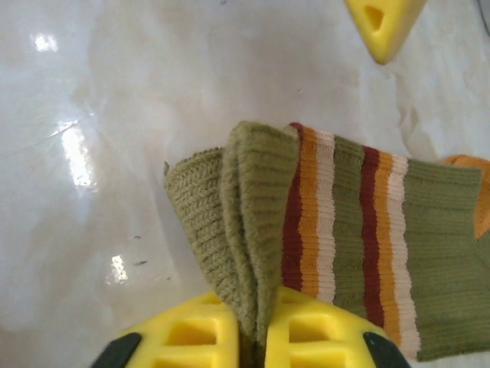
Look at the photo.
how much left or right till im lined up with the argyle sock at (380,245)
Measure in inches. -> right by 2.3 inches
how far ahead of the gripper tips is the argyle sock at (380,245) along its axis
Measure in inches. -> 1.5 inches
